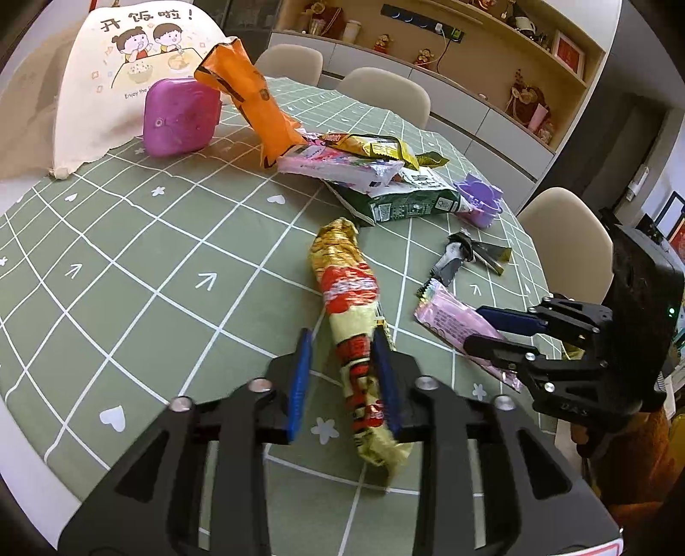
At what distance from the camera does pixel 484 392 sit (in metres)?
0.15

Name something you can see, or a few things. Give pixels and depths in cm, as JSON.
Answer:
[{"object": "tablecloth", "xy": [150, 256], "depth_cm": 13.9}, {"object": "gold snack wrapper", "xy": [351, 308], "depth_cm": 11.7}]

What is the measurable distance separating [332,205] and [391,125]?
0.42 metres

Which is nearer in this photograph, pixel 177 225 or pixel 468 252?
pixel 177 225

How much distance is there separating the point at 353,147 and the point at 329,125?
0.23 metres

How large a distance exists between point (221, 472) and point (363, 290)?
96mm

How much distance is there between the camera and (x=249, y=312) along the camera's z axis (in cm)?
14.1

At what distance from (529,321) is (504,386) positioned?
0.174 feet

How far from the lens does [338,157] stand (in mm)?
204

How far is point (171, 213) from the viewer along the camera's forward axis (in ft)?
0.55

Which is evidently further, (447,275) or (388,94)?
(388,94)

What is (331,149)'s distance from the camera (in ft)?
0.74

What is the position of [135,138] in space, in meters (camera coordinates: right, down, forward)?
(-0.257, -0.170, 0.223)

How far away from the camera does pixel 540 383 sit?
0.11 m

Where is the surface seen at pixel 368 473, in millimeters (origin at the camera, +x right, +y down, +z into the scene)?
(14, 99, 101)

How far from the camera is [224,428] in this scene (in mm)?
57

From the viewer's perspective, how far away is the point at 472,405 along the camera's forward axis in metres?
0.07

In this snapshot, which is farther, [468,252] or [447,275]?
[468,252]
